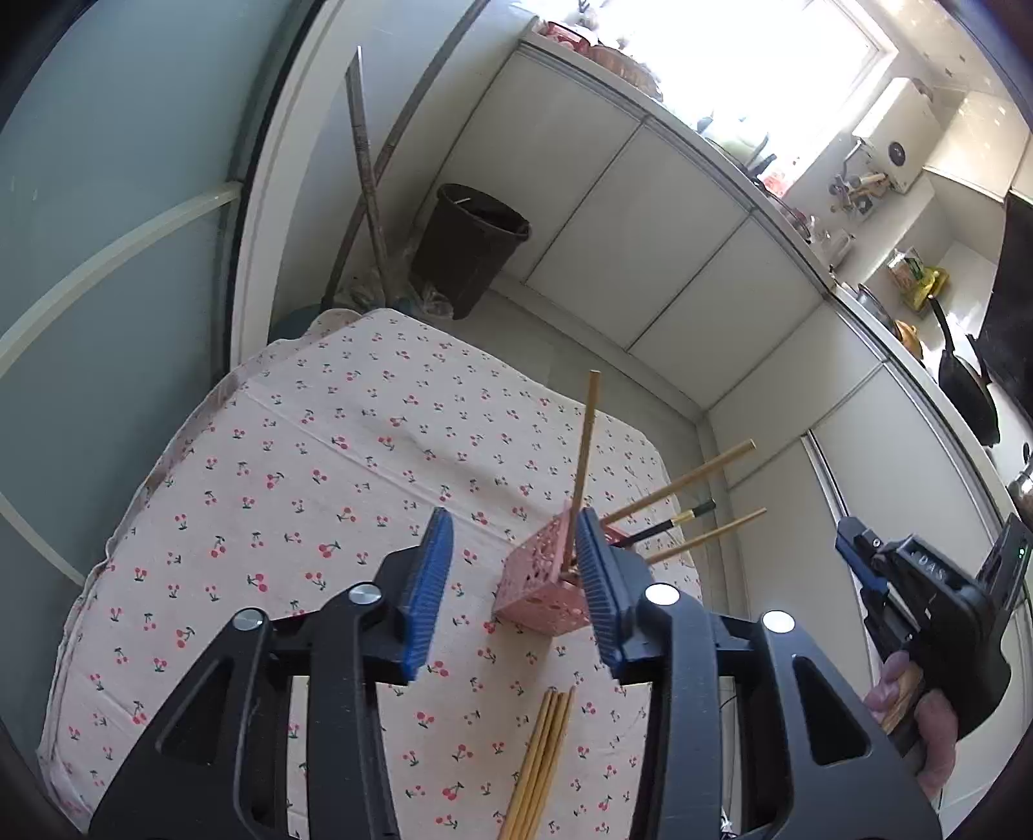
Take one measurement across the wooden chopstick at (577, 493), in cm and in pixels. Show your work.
Physical size ≈ 14.7 cm
Endpoints: (566, 570), (596, 370)
Apparent size = √((596 - 566)² + (570 - 370)²) = 202 px
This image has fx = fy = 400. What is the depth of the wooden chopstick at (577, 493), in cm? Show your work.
Depth = focal length · physical size / apparent size = 400 · 14.7 / 202 = 29.1 cm
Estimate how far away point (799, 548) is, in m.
0.754
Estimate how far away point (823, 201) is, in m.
1.152
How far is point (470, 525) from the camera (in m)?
0.372
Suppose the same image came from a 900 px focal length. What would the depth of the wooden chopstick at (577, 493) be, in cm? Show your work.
Depth = focal length · physical size / apparent size = 900 · 14.7 / 202 = 65.5 cm
